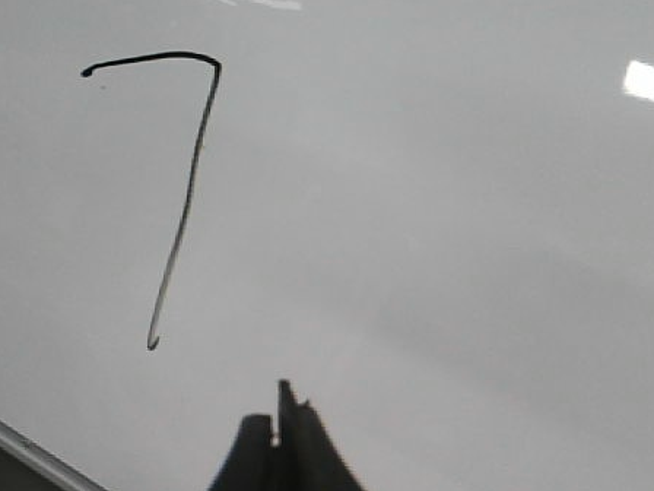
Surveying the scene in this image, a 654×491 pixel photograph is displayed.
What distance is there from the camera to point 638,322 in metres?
0.311

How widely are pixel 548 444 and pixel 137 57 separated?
0.289 m

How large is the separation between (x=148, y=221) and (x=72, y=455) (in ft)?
0.582

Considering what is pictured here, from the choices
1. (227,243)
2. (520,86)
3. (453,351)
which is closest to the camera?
(520,86)

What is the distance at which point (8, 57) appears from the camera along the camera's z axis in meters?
0.435

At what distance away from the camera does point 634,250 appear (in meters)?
0.308

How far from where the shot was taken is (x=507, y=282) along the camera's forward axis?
33.1 centimetres

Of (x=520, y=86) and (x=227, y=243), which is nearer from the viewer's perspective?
(x=520, y=86)

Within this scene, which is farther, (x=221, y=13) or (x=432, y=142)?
(x=221, y=13)

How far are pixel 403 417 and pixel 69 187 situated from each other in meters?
0.243

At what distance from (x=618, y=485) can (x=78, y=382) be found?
1.046ft

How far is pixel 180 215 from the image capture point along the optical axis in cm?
40.3

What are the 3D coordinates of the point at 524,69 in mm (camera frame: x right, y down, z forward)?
(82, -74, 314)

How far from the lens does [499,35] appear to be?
316 millimetres

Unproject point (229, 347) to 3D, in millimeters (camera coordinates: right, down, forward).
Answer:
(-55, 57, 402)

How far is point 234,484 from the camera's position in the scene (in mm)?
87

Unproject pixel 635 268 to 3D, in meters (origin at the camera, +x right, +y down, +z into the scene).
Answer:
(0.126, 0.010, 0.309)

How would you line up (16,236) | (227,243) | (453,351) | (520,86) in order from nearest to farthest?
(520,86) → (453,351) → (227,243) → (16,236)

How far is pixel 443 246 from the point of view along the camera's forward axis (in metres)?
0.340

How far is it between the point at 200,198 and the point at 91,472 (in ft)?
0.685

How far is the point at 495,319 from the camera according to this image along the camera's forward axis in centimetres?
33.5

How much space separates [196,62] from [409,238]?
0.485 feet

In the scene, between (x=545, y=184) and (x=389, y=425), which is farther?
(x=389, y=425)
